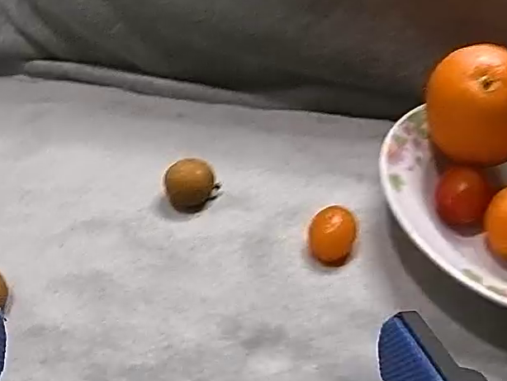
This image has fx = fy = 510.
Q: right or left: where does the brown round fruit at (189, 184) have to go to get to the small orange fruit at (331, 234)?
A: right
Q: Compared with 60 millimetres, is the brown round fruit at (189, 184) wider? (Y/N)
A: N
